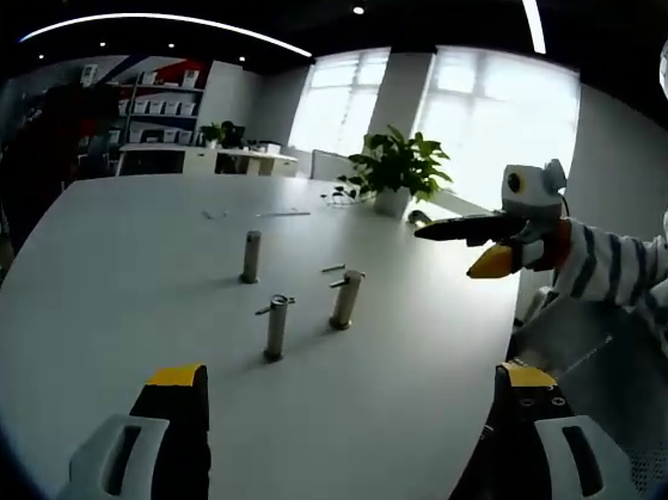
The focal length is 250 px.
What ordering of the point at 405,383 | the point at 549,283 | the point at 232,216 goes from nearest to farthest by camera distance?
the point at 405,383
the point at 232,216
the point at 549,283

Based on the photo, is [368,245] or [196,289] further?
[368,245]

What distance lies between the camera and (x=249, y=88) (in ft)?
15.030

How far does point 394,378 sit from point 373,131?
3175 millimetres

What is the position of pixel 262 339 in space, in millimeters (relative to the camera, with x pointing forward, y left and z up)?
(234, 72, -88)

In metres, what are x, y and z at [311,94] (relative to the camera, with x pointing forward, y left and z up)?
(3.811, 0.422, 2.698)

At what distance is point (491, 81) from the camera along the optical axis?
1853 millimetres

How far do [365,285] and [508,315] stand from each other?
299 millimetres

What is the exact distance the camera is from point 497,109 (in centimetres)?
189.1

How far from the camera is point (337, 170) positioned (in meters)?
1.902

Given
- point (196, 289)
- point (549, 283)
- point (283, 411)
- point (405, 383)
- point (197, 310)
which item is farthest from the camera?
point (549, 283)

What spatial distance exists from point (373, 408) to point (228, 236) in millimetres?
374

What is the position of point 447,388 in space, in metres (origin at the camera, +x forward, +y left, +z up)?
(0.216, -0.116, -0.144)

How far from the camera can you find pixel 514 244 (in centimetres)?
18.9

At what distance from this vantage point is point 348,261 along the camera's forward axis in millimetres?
459

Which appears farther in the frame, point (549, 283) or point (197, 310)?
point (549, 283)

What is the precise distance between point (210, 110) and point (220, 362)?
18.185ft

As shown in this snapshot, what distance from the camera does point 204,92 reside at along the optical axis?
12.695 feet

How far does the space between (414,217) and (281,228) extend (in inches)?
24.44

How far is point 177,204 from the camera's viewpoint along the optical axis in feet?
1.753

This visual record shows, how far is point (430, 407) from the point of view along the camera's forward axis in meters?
0.191

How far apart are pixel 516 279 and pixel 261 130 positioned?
5.431 m

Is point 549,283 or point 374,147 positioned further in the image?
point 549,283
